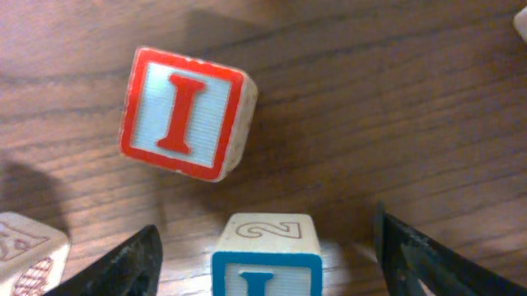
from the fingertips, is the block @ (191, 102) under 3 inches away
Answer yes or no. yes
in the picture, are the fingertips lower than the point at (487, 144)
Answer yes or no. yes
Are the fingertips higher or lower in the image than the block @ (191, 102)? lower
